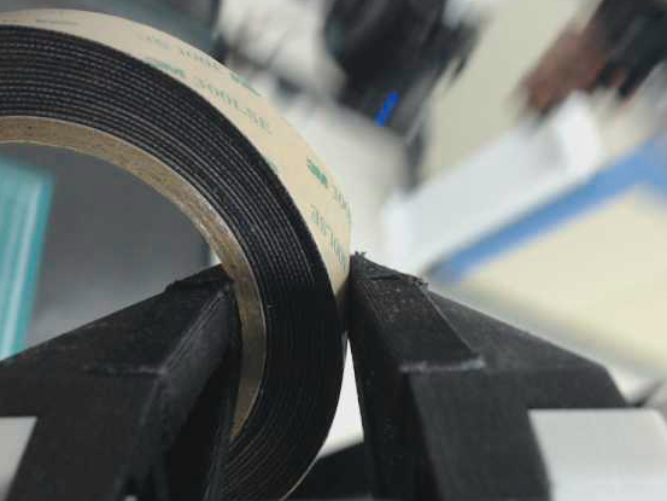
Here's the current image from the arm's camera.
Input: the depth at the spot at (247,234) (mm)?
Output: 127 mm.
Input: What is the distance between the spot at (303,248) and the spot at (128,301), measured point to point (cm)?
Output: 40.7 cm.
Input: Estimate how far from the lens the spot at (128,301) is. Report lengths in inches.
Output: 20.1 in.
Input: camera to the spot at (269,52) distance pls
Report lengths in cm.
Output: 73.8 cm.
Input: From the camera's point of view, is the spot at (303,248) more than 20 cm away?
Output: No.
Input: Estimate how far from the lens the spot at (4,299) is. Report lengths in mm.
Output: 454 mm.
